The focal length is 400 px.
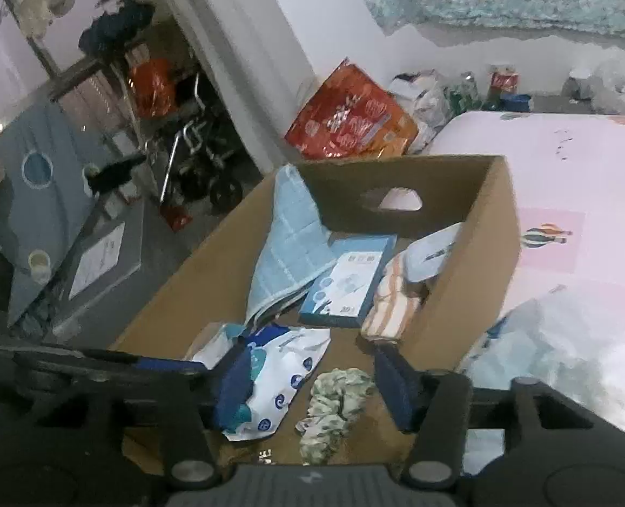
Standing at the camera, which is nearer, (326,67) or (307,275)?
(307,275)

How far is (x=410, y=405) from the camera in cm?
8.8

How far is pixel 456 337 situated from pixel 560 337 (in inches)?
3.70

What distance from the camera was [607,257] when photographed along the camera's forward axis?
1.202ft

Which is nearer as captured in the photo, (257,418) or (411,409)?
(411,409)

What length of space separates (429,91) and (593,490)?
1742mm

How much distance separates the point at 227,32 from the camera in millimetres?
1553

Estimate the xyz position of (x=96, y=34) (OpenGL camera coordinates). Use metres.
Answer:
(-1.450, 1.500, -2.163)

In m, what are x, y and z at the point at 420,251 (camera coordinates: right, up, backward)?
(0.106, 0.002, -0.390)

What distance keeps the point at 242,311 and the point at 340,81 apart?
1457 millimetres

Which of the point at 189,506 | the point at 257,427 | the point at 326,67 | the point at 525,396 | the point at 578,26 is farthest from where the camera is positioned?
the point at 326,67

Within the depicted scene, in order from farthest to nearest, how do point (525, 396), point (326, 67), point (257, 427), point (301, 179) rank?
point (326, 67) → point (301, 179) → point (257, 427) → point (525, 396)

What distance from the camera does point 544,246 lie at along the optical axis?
0.430m

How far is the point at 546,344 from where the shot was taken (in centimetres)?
21.6

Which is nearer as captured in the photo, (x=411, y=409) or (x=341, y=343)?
(x=411, y=409)

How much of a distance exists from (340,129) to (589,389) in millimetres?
1716

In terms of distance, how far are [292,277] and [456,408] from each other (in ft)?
1.294

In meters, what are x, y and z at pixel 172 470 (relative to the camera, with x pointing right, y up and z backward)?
(-0.023, -0.036, -0.057)

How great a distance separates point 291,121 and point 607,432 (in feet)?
6.066

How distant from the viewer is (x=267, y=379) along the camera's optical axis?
39.2 centimetres

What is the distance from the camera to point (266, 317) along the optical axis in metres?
0.467

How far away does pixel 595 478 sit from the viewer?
0.047 metres

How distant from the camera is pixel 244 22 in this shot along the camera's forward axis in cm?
154.0
